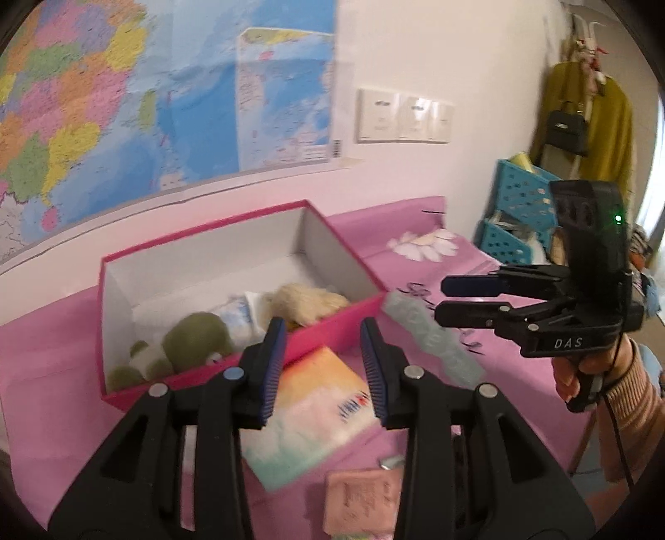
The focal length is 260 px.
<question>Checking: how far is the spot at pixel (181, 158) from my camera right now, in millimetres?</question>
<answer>About 245 millimetres</answer>
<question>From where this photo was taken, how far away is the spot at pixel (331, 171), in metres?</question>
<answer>About 0.366 metres</answer>
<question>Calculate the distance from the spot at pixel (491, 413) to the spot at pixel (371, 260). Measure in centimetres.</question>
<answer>About 36.4 centimetres</answer>
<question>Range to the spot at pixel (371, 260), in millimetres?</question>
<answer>About 411 millimetres</answer>
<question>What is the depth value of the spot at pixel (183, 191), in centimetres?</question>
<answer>About 27.0 centimetres</answer>
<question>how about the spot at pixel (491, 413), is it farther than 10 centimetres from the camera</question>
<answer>No</answer>
